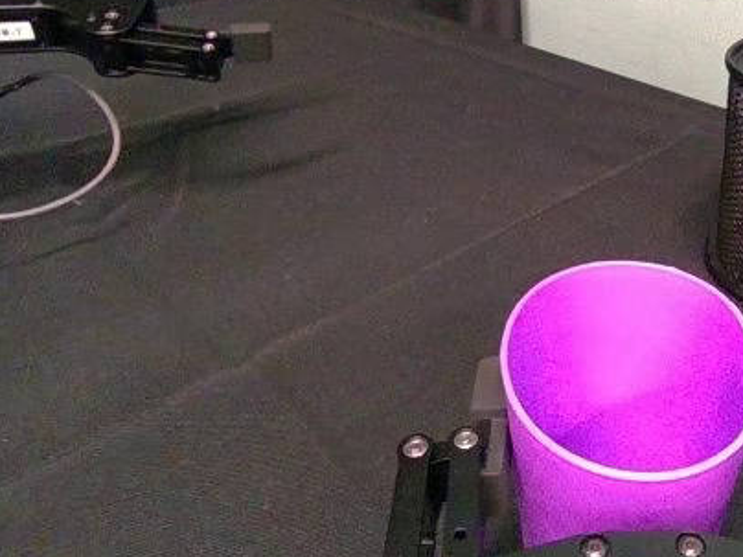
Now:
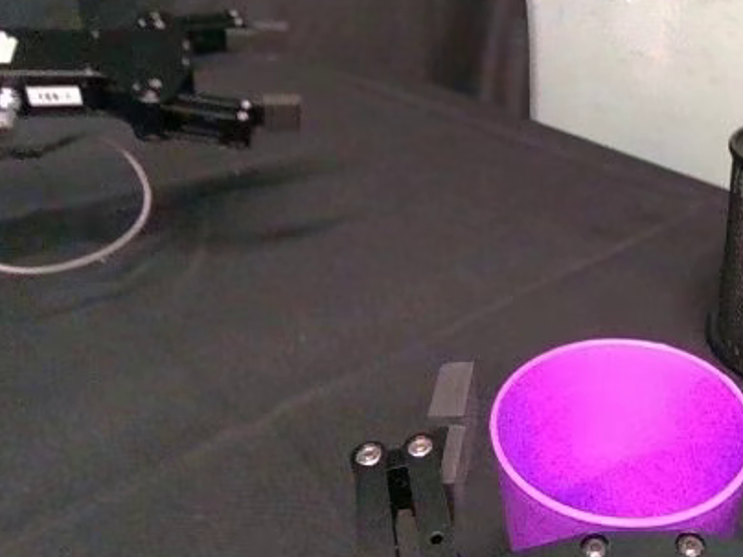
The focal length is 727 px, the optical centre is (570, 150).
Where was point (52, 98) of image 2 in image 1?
[2, 34]
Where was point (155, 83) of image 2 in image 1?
[111, 15]
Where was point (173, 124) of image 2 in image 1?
[135, 57]
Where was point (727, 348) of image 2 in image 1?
[726, 272]
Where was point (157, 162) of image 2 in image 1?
[129, 100]
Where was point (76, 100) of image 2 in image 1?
[27, 35]
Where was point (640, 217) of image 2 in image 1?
[635, 140]
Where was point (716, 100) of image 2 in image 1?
[712, 17]
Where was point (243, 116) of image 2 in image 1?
[209, 47]
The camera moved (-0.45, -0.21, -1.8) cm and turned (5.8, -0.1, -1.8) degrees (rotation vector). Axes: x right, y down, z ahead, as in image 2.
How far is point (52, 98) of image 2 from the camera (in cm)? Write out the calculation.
Same point in image 1: (2, 34)
Lens distortion: too large to triangulate
Depth ~ 35.0 cm
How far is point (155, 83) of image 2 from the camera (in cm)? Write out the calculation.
Same point in image 1: (111, 15)
Lens distortion: small
With the camera's turn undone = (111, 15) rotated by (-5.8, 0.1, 1.8) degrees = (123, 76)
Shift in x = 123 - 155 = -32 px
Pixels from centre = 123 - 570 = -447 px
Depth = (focal length * move right - pixels from centre * move ahead) / shift = (727 * (-0.45) - (-447) * (-1.8)) / (-32) = (-327.15 - 804.6) / (-32) = -1131.75 / (-32) = 35.4 cm
